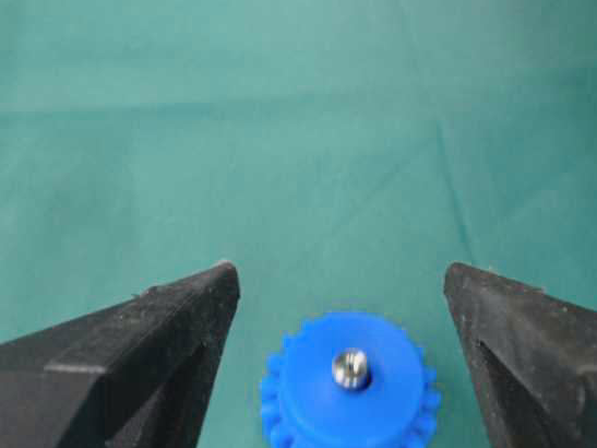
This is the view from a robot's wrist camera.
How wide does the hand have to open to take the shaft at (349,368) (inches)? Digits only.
0.5

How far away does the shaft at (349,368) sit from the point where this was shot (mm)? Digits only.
237

